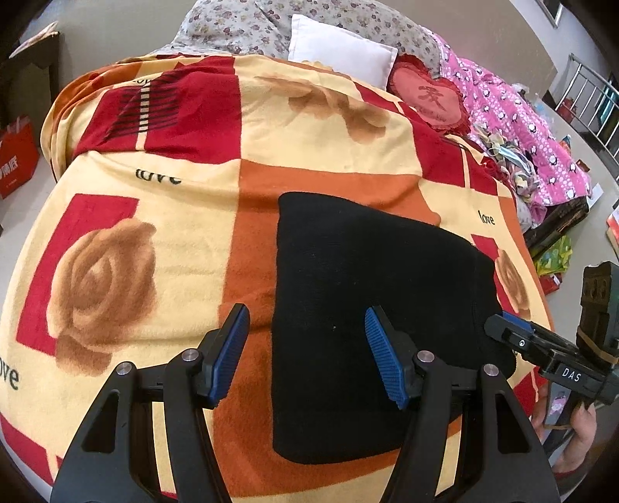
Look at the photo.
<question>Where in the image can you see a white pillow?</question>
<answer><344, 54></answer>
<question>Along the viewing direction, how far away is the spot at pixel <132, 282>?</question>
<answer>13.5 centimeters</answer>
<question>The spot at pixel <426, 314> is how far from the camera?</question>
<answer>13.9 centimeters</answer>
<question>Say the depth of the patterned blanket seen at <154, 216>.</question>
<answer>16.8 centimeters</answer>
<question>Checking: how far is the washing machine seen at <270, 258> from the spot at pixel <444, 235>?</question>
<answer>I can't spot any washing machine.</answer>
<question>Give a pixel on a red heart cushion, and its distance along the optical axis in centimeters.</question>
<answer><429, 96>, 68.8 centimeters</answer>
